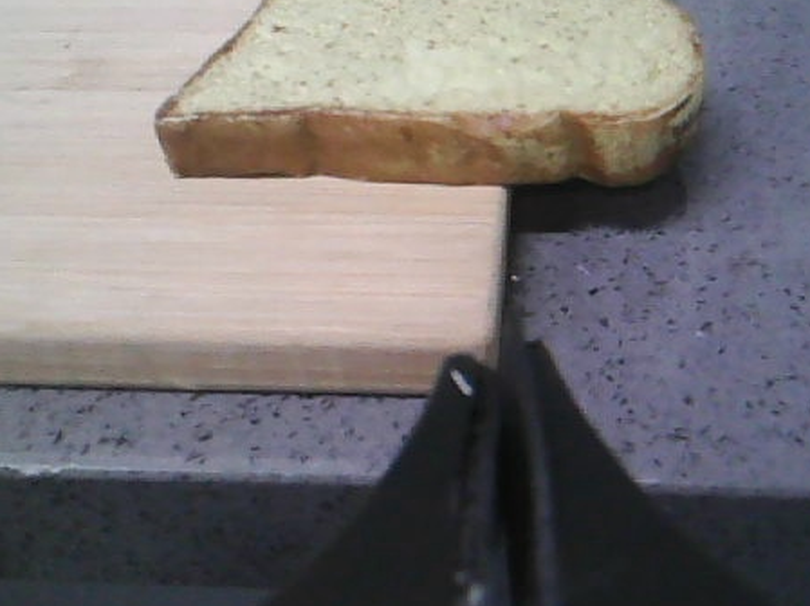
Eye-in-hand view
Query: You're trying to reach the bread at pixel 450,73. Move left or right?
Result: left
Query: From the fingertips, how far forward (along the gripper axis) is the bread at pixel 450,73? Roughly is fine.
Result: about 14 centimetres
